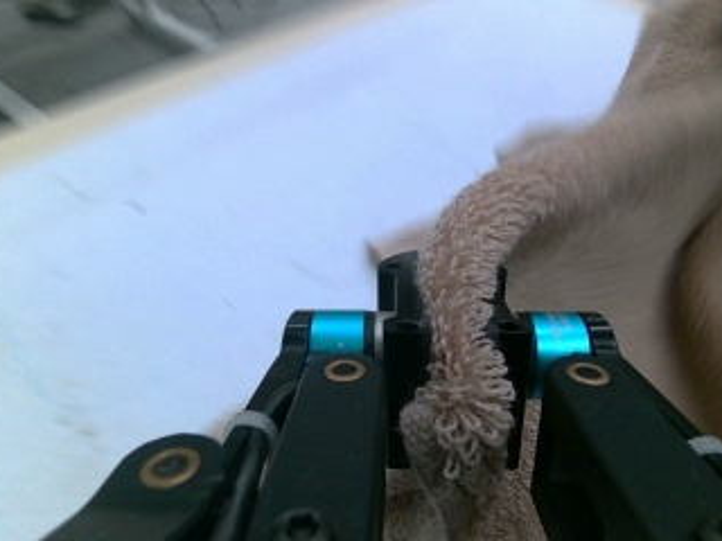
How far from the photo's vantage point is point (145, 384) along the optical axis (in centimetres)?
23.5

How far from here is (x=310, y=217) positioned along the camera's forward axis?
0.306 m

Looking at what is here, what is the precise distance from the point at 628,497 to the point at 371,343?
0.153 feet

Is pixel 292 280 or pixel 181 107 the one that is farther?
pixel 181 107

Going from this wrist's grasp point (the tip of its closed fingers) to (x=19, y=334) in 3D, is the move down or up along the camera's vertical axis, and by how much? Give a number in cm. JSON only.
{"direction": "down", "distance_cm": 2.5}

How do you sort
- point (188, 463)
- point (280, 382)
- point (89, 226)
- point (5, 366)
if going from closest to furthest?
point (188, 463) < point (280, 382) < point (5, 366) < point (89, 226)

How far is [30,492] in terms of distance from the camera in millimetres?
206

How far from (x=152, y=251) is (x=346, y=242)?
0.366 feet

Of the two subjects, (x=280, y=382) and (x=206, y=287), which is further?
(x=206, y=287)

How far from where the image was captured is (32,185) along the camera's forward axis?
0.326 metres

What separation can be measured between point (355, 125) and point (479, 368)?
0.313m

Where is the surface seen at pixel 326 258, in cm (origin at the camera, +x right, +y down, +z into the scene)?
(-2.0, -0.7, 28.5)

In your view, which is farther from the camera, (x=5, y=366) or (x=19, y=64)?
(x=19, y=64)

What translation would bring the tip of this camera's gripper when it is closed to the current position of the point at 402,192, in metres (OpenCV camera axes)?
(0.011, -0.058, 0.208)

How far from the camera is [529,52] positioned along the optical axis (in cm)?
44.7

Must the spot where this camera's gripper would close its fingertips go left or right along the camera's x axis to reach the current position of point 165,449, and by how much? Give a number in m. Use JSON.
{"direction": "left", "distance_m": 0.040}

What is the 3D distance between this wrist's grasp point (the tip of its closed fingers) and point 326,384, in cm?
5.0

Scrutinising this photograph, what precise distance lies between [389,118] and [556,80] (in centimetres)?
16.1

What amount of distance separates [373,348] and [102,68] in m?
1.861

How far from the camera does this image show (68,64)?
1633mm

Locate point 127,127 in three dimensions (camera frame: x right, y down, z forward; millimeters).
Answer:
(-171, -105, 368)

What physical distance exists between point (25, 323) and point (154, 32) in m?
1.825

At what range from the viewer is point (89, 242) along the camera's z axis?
0.965 ft

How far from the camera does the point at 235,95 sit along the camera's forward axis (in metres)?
0.396

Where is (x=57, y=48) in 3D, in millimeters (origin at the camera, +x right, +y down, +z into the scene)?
(-1014, -746, 1695)

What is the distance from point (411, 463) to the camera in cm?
8.8

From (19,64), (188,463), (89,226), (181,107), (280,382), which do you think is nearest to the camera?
(188,463)
